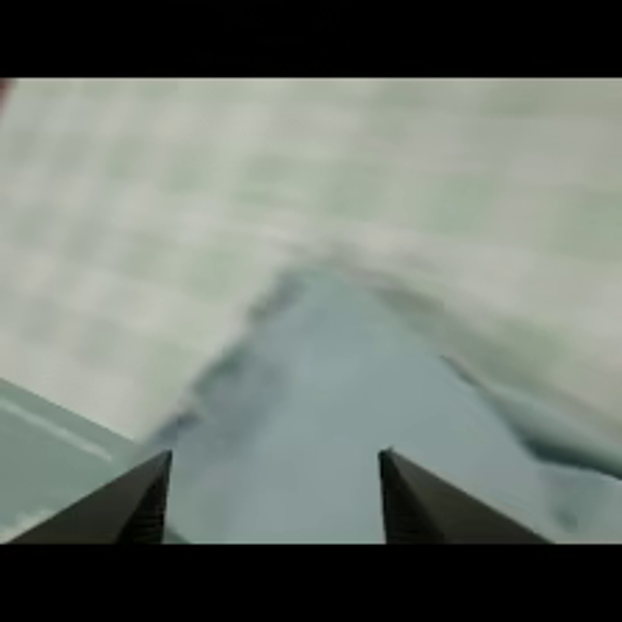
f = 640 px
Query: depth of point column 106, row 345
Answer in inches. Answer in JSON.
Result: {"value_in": 20.3}
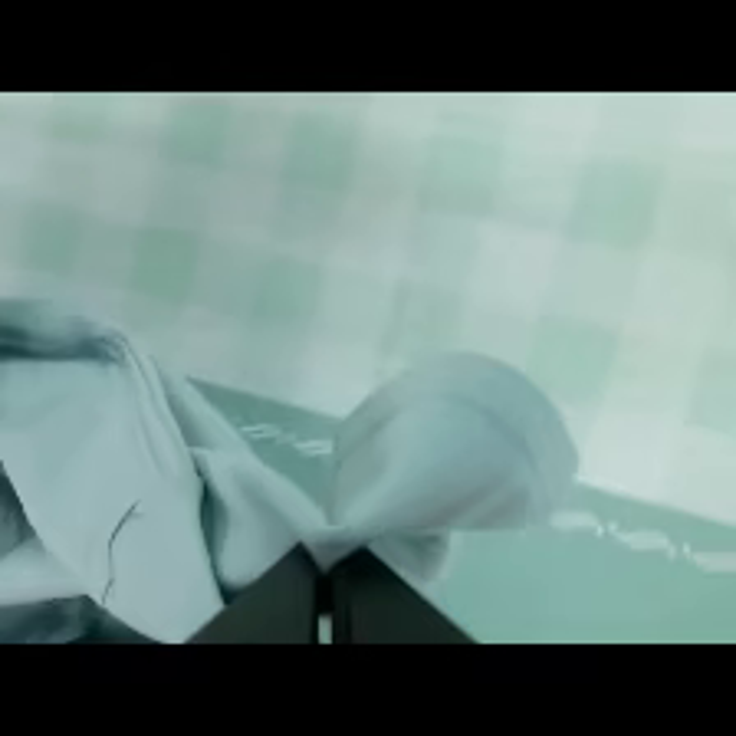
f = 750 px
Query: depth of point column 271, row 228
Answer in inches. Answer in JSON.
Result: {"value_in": 16.9}
